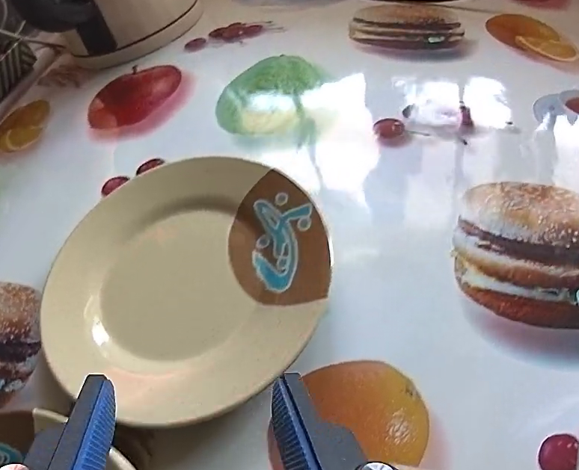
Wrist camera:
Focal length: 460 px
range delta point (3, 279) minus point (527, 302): 65 millimetres
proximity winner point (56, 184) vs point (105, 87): Point (56, 184)
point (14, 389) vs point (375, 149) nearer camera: Point (14, 389)
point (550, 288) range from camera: 190 millimetres
